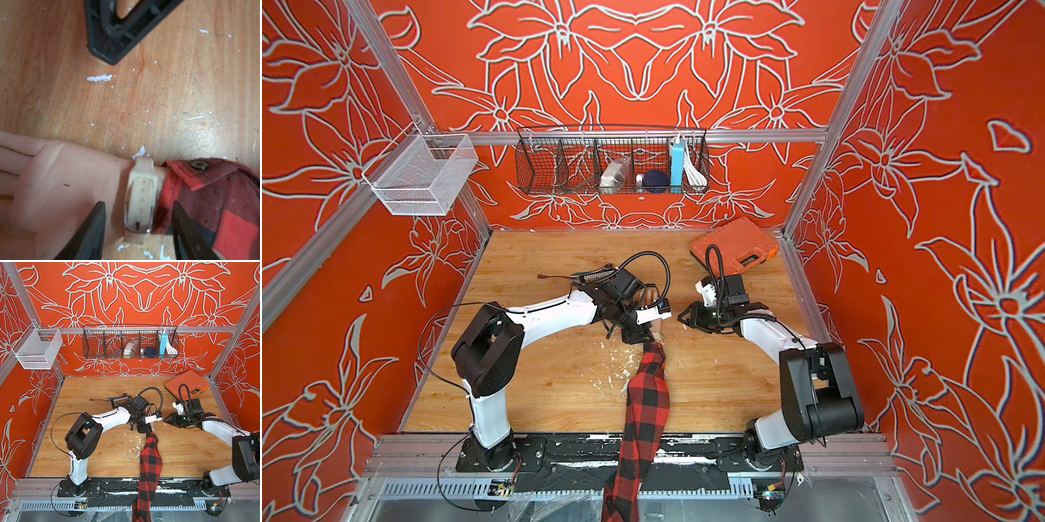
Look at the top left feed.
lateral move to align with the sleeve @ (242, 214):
7.4 cm right
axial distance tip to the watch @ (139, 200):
0.6 cm
